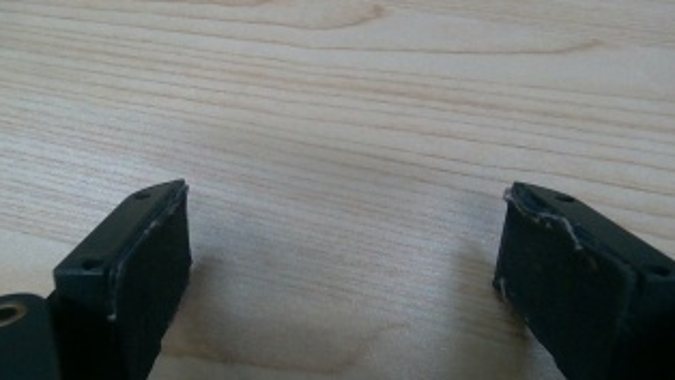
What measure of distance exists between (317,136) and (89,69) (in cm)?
7.0

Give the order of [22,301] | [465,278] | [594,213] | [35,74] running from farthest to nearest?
[35,74]
[465,278]
[594,213]
[22,301]

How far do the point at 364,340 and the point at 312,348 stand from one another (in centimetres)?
1.1

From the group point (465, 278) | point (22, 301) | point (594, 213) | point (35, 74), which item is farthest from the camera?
point (35, 74)

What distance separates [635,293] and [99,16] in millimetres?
153

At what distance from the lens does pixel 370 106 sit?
129 mm

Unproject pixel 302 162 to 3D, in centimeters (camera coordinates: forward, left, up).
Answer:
(11.9, 0.9, 0.7)

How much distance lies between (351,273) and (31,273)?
0.07 meters

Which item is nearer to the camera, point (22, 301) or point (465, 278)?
point (22, 301)

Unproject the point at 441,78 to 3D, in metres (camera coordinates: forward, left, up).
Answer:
(0.136, -0.029, 0.032)

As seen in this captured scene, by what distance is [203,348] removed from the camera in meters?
0.10

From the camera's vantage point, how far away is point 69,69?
0.423ft

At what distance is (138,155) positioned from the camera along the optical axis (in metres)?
0.12

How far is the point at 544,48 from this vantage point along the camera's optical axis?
0.14 metres

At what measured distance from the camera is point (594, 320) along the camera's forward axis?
0.229 feet

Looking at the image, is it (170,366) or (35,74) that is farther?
(35,74)

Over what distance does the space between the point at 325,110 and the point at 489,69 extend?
1.97 inches

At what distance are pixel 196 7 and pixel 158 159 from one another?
0.190 feet

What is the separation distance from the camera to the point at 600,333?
6.9cm

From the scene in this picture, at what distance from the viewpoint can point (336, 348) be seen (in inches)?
3.82

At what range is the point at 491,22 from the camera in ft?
0.49

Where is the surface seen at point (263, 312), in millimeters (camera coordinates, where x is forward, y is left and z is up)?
(99, 16, -26)
